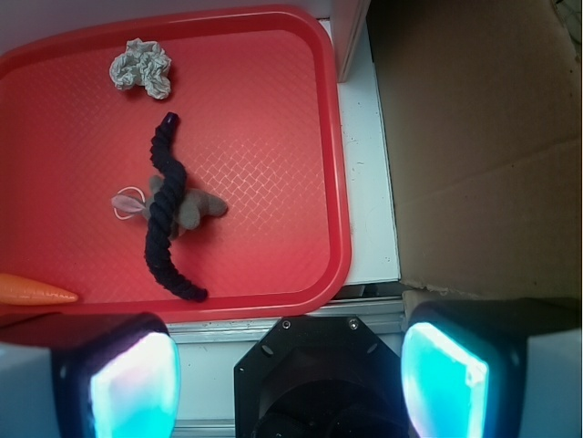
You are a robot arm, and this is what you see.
1. What depth does the camera see the spot at pixel [135, 26] at? (in m) Reply in plain English.
It's 0.310 meters away.
2. Straight-line distance, the spot at pixel [403, 275] to the mouse located at [193, 208]? (in m) Reply in plain English.
Estimated: 0.207 meters.
3. How far is the spot at pixel [214, 405] from where the picture was taken? (in m) Reply in plain English.
The depth is 0.284 meters.
4. From where this photo was taken, how far away is the mouse located at [193, 208]? (in m) Reply in plain English.
Depth: 0.249 meters.
5. How far off is the spot at pixel [403, 275] from whoever took this picture? (in m) Reply in plain English.
About 0.291 meters from the camera.
6. What's the distance to the spot at pixel [231, 310] from the camera position? (in m) Reply in plain English.
Its depth is about 0.281 meters.
7. depth from camera for the spot at pixel [393, 65]
(in m) Reply in plain English.
0.266 meters from the camera.
